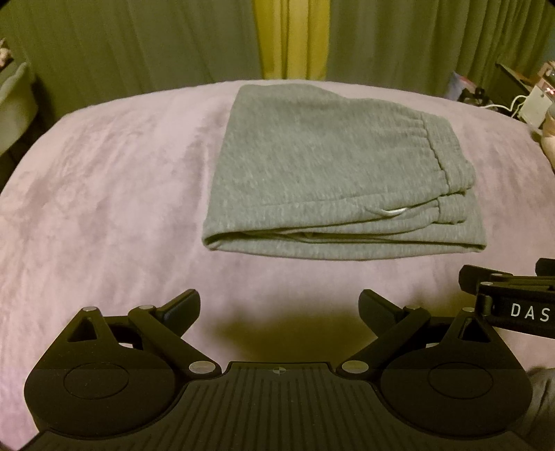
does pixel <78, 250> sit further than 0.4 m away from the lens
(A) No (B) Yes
(A)
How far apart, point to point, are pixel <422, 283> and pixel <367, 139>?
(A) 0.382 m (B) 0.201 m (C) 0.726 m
(B)
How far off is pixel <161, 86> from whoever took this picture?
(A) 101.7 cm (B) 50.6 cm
(A)
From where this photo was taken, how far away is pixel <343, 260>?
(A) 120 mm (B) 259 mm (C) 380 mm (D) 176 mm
(B)
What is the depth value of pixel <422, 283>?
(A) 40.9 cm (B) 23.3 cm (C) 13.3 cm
(B)
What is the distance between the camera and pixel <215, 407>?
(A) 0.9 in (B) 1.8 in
(B)
